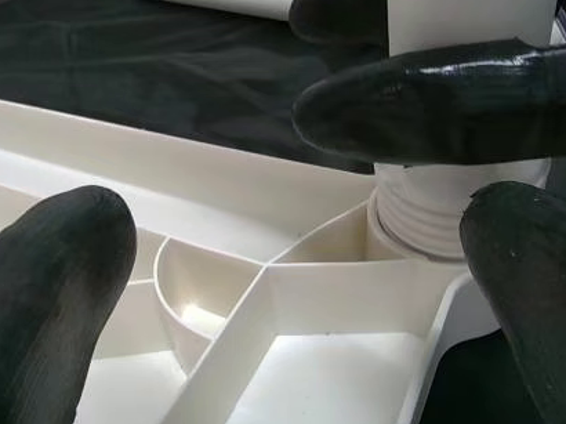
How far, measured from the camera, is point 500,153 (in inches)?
4.48

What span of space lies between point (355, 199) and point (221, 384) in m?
0.08

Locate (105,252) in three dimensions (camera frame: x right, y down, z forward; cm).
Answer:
(-2.8, 0.6, 8.6)

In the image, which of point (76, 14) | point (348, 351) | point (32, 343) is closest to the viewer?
point (32, 343)

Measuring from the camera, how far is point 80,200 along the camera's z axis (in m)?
0.09

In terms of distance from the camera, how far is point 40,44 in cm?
37.7

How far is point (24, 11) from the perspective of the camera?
433 millimetres

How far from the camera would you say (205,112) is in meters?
0.29

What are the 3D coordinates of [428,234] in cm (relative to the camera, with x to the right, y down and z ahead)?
(4.0, 0.6, 15.8)

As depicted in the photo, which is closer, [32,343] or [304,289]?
[32,343]

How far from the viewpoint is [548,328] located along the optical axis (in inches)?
3.13

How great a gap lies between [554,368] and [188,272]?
12.4 cm

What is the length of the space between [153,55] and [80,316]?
0.31m

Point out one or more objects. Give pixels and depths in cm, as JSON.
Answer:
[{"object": "corner socket", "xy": [434, 218], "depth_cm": 15.5}]

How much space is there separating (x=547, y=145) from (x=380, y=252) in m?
0.07

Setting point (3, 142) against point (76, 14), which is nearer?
point (3, 142)

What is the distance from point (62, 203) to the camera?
8.6 centimetres

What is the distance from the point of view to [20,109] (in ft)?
0.79
